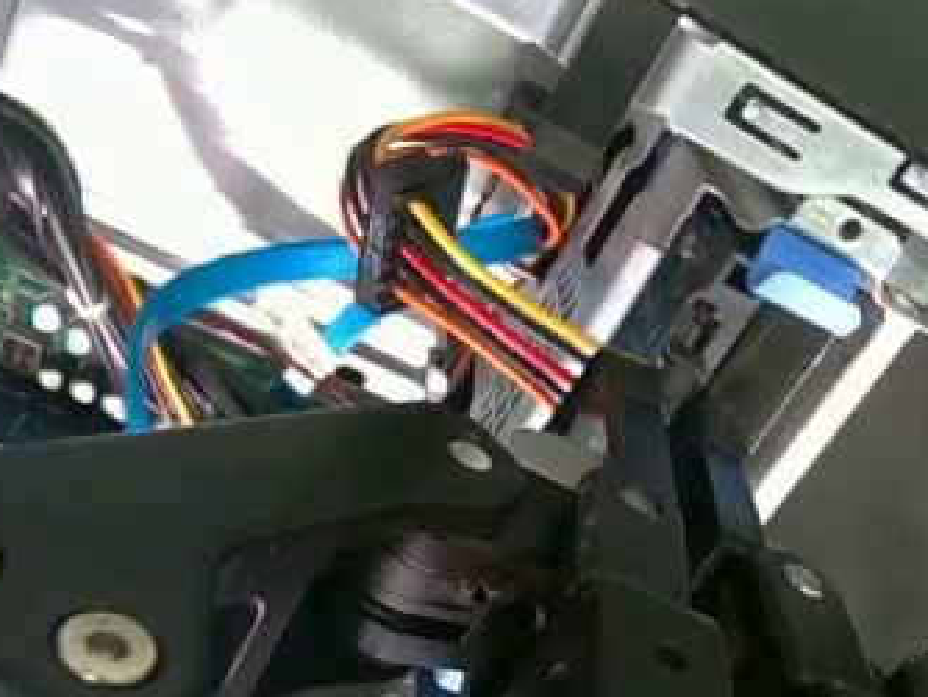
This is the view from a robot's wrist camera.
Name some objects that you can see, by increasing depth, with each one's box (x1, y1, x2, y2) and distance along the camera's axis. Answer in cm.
- multicolored power cable: [342, 111, 600, 408]; 15.8 cm
- blue flat cable: [125, 214, 542, 433]; 21.1 cm
- blue flat cable: [322, 303, 381, 355]; 25.2 cm

